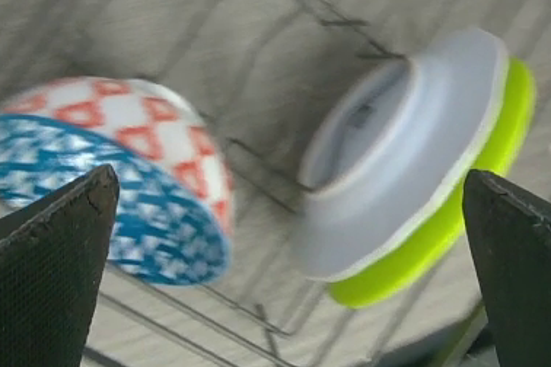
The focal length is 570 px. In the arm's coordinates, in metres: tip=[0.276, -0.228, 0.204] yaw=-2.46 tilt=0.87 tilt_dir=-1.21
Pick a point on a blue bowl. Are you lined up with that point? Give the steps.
Blue bowl: at (166, 242)
Going straight down, the gripper lands at: (218, 141)
Error right in the picture ≈ -0.020 m
Error up in the picture ≈ -0.043 m
Picture right, in the arm's axes = (cos(yaw), sin(yaw)) = (cos(-2.46), sin(-2.46)) = (-0.777, -0.630)
Picture up, in the arm's axes = (-sin(yaw), cos(yaw)) = (0.630, -0.777)
Move = error right × picture right + error up × picture up = -0.020 × (-0.777, -0.630) + (-0.043) × (0.630, -0.777) = (-0.012, 0.046) m
Goal = tip + move = (0.276, -0.228) + (-0.012, 0.046) = (0.264, -0.182) m
Distance to move = √((-0.012)² + 0.046²) = 0.048 m
Lined up (within 0.02 m)? 0.048 ≥ 0.02, so no
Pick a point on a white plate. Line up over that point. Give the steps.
White plate: at (400, 140)
Going straight down, the gripper lands at: (218, 141)
Error right in the picture ≈ 0.072 m
Error up in the picture ≈ 0.000 m
Picture right, in the arm's axes = (cos(yaw), sin(yaw)) = (cos(-2.46), sin(-2.46)) = (-0.777, -0.630)
Picture up, in the arm's axes = (-sin(yaw), cos(yaw)) = (0.630, -0.777)
Move = error right × picture right + error up × picture up = 0.072 × (-0.777, -0.630) + 0.000 × (0.630, -0.777) = (-0.056, -0.045) m
Goal = tip + move = (0.276, -0.228) + (-0.056, -0.045) = (0.220, -0.273) m
Distance to move = √((-0.056)² + (-0.045)²) = 0.072 m
Already lined up (within 0.02 m)? 0.072 ≥ 0.02, so no
